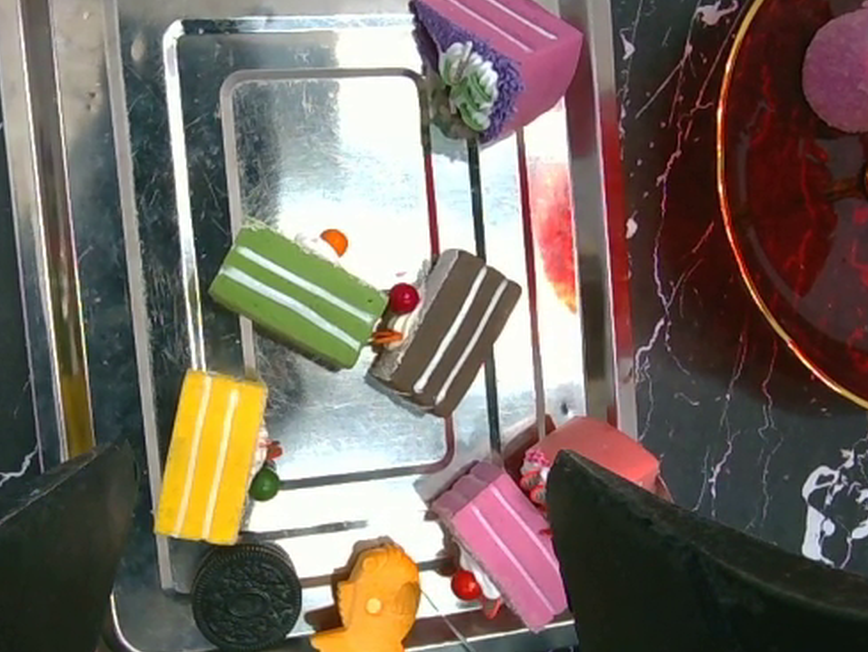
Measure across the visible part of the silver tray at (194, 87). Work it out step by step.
Real size: about 25.5 cm
Opposite edges: (29, 330), (624, 287)
Size in pixels = sqrt((624 - 29)^2 + (330 - 287)^2) = 597 px
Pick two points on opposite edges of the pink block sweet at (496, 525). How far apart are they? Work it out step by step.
Real size: about 6.9 cm
Opposite edges: (459, 480), (564, 608)
Size in pixels = sqrt((564 - 459)^2 + (608 - 480)^2) = 166 px
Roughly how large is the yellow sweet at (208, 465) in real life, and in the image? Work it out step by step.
Real size: about 6.3 cm
Opposite edges: (194, 539), (226, 377)
Size in pixels = sqrt((226 - 194)^2 + (539 - 377)^2) = 165 px
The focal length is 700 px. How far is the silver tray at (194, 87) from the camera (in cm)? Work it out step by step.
Depth = focal length * real size / size in pixels = 700 * 25.5 / 597 = 29.9 cm
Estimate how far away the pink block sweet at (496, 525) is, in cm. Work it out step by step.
Depth = focal length * real size / size in pixels = 700 * 6.9 / 166 = 29.1 cm
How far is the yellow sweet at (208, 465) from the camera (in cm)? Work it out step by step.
Depth = focal length * real size / size in pixels = 700 * 6.3 / 165 = 26.7 cm
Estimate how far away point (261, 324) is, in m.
0.273
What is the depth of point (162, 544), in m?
0.295
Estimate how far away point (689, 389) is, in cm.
33.0
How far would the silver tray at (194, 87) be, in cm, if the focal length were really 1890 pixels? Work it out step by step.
Depth = focal length * real size / size in pixels = 1890 * 25.5 / 597 = 80.7 cm
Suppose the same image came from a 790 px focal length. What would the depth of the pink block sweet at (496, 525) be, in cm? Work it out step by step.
Depth = focal length * real size / size in pixels = 790 * 6.9 / 166 = 32.8 cm
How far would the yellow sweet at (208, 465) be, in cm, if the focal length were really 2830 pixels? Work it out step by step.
Depth = focal length * real size / size in pixels = 2830 * 6.3 / 165 = 108.1 cm
